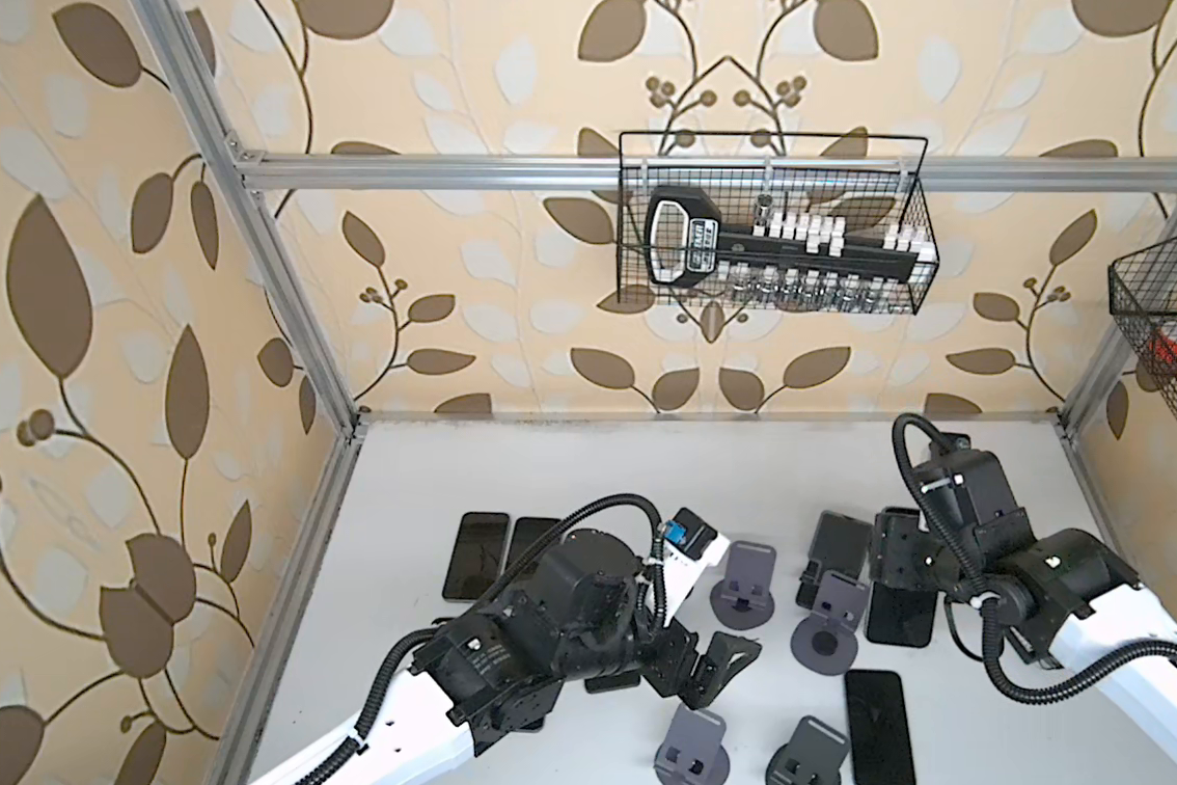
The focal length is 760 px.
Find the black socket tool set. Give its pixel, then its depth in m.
(688, 242), 0.862 m
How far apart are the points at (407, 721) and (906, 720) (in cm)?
62.9
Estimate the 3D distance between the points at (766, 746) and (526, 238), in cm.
71.8
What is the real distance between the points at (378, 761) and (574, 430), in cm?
80.4
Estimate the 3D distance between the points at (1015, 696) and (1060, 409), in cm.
93.0
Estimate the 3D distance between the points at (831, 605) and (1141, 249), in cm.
52.8
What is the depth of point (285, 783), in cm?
44.7
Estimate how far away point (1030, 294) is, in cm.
108.8
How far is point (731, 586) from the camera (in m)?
0.961
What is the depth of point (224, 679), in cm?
96.1
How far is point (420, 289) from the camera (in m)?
1.091
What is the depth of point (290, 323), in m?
1.110
